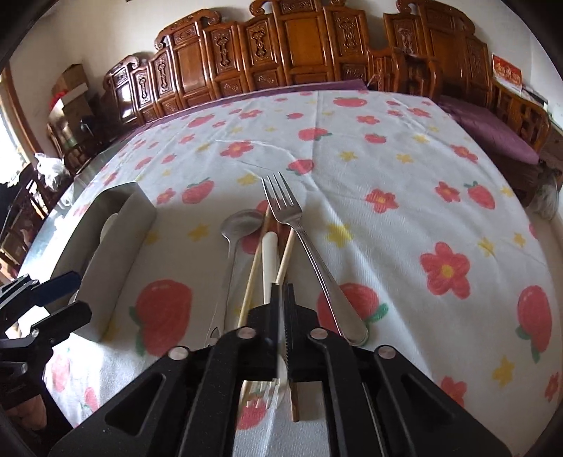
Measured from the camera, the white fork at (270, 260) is 17.9 cm away.
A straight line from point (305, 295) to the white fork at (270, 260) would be 4.1 cm long.
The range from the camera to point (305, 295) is 16.3 cm.
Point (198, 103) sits 112.7 cm from the camera.
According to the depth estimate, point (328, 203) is 21.8 cm from the camera.
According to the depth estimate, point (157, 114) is 120.8 cm from the camera.
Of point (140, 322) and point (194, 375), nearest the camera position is point (194, 375).
